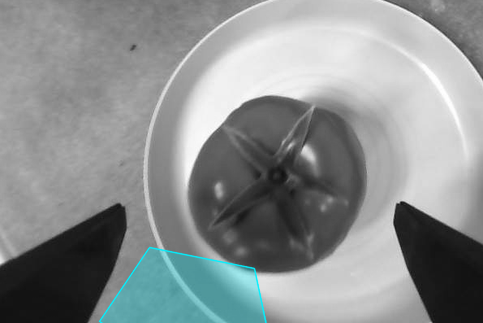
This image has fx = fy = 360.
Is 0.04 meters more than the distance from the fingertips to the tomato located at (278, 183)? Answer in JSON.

{"answer": true}

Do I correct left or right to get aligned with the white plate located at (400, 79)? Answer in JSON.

{"answer": "right"}

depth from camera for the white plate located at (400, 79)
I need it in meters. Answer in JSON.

{"answer_m": 0.199}

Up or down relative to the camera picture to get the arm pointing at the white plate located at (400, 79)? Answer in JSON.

{"answer": "up"}

